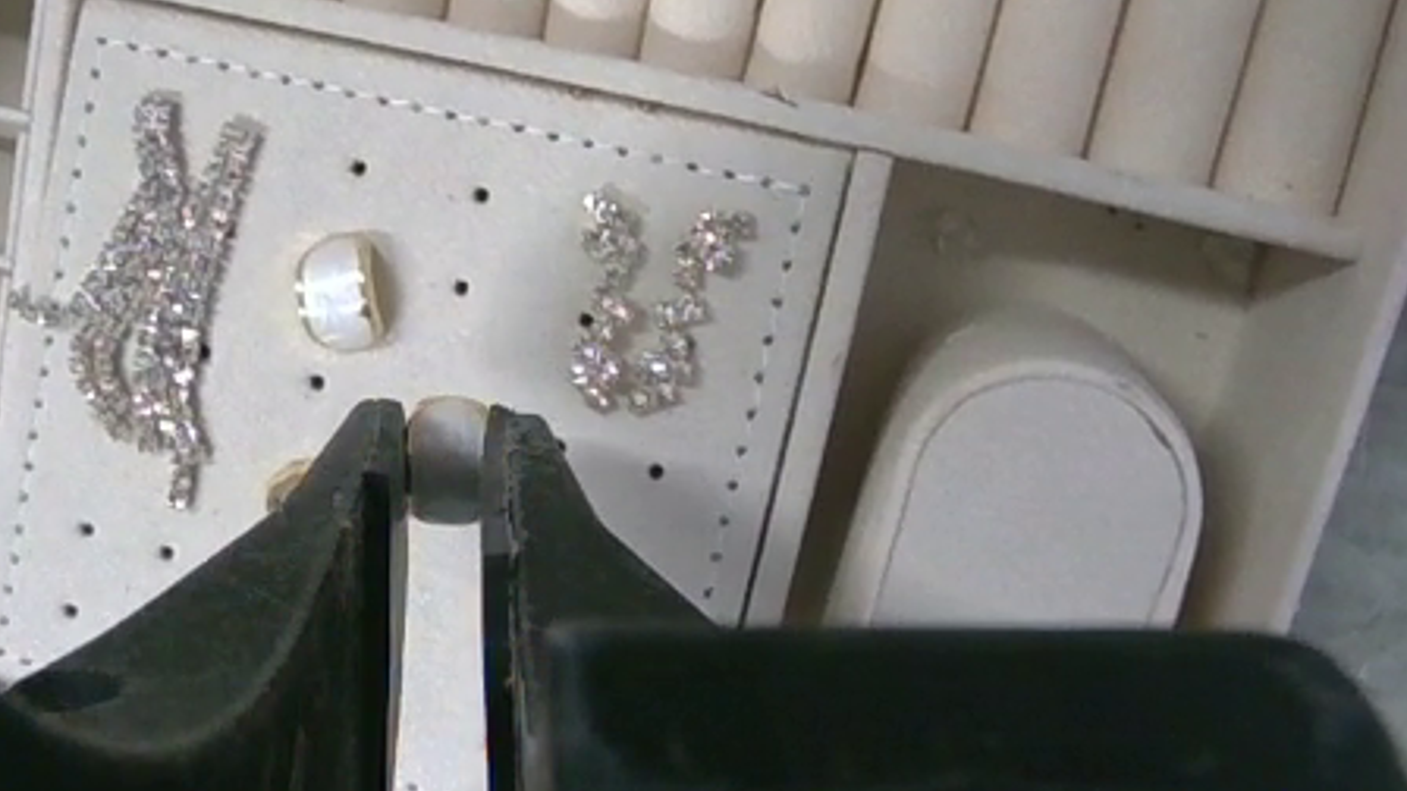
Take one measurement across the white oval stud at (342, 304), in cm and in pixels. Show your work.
Physical size: about 1.5 cm
Edges: (342, 233), (342, 353)
Apparent size = 353 - 233 = 120 px
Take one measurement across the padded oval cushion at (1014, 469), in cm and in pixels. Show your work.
Physical size: about 3.4 cm
Edges: (868, 469), (1198, 469)
Apparent size = 1198 - 868 = 330 px
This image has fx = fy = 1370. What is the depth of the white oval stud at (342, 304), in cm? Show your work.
Distance = focal length * physical size / apparent size = 1370 * 1.5 / 120 = 17.1 cm
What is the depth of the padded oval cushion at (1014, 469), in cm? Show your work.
Distance = focal length * physical size / apparent size = 1370 * 3.4 / 330 = 14.1 cm
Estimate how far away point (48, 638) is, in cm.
18.9
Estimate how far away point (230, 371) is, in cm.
17.8
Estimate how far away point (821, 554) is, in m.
0.17
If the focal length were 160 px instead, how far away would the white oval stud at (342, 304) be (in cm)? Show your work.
Distance = focal length * physical size / apparent size = 160 * 1.5 / 120 = 2.0 cm
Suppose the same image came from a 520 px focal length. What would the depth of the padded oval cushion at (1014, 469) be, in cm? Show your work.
Distance = focal length * physical size / apparent size = 520 * 3.4 / 330 = 5.4 cm
